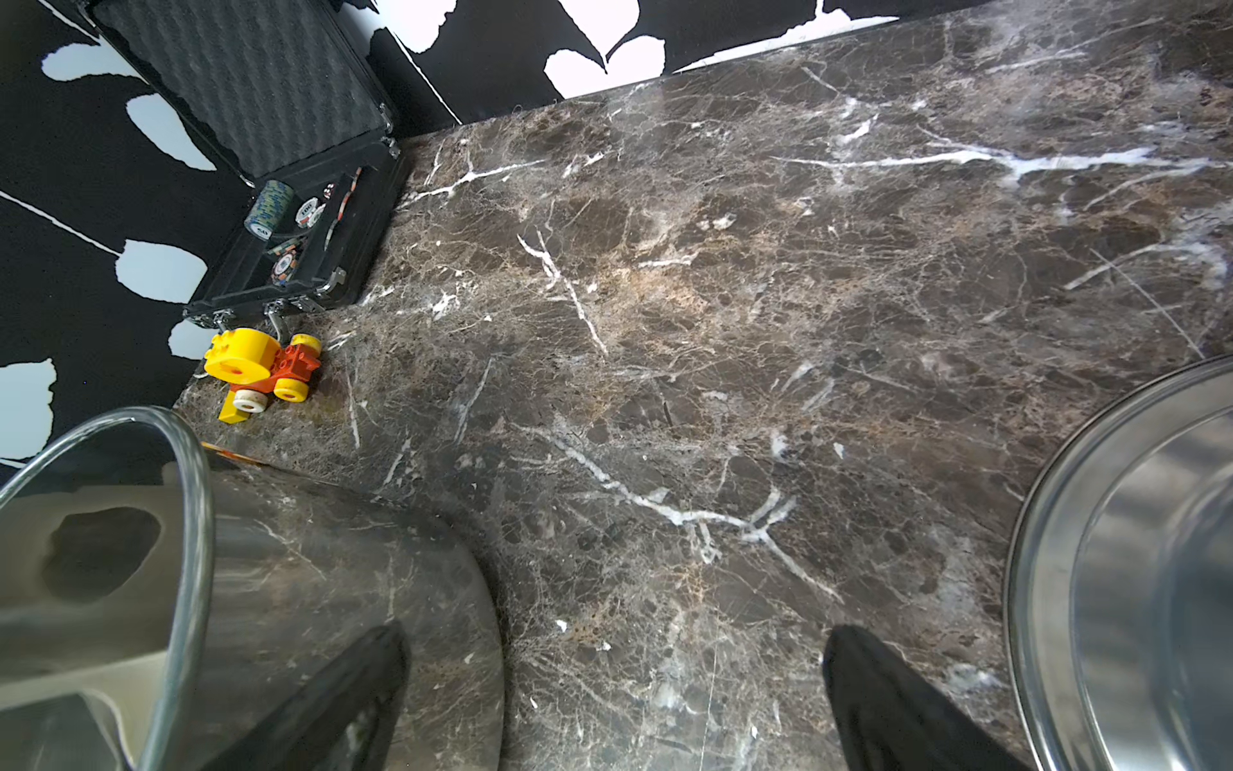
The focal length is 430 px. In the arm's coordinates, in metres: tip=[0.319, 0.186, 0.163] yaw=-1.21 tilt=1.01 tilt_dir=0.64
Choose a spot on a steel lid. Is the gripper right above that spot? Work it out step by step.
Steel lid: pixel (1119, 574)
Spot straight below the gripper: (731, 642)
Offset right in the picture ≈ 0.156 m
Offset up in the picture ≈ 0.023 m
Picture right, in the arm's axes = (cos(yaw), sin(yaw)) = (cos(-1.21), sin(-1.21)) = (0.353, -0.936)
Picture up, in the arm's axes = (-sin(yaw), cos(yaw)) = (0.936, 0.353)
Move = offset right × picture right + offset up × picture up = 0.156 × (0.353, -0.936) + 0.023 × (0.936, 0.353) = (0.077, -0.138) m
Target = tip + move = (0.319, 0.186) + (0.077, -0.138) = (0.396, 0.048) m
Distance to move = √(0.077² + (-0.138)²) = 0.158 m
Lined up (within 0.02 m)? 0.158 ≥ 0.02, so no
